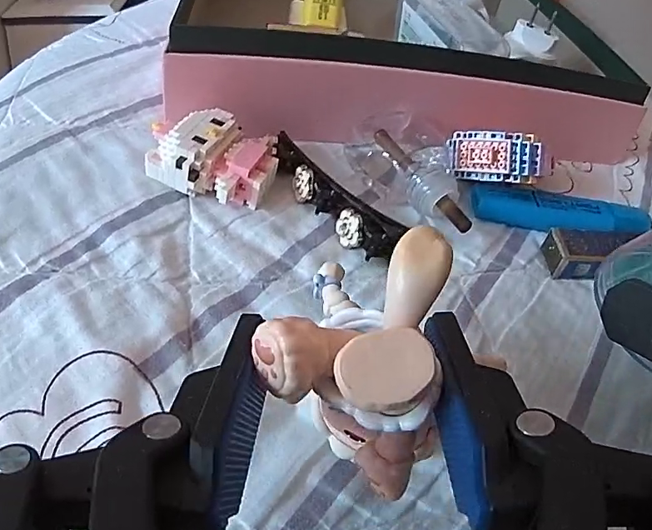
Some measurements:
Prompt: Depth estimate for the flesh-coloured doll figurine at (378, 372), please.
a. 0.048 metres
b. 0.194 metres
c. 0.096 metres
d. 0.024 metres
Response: c.

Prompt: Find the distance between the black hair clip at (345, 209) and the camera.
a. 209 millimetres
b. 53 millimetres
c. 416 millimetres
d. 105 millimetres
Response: a.

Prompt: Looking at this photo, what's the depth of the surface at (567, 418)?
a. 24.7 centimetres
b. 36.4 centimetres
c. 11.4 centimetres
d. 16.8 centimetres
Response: d.

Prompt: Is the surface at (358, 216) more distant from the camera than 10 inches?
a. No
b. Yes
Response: a.

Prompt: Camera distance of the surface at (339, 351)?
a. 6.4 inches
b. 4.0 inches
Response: b.

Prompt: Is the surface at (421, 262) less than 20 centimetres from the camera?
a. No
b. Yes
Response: b.

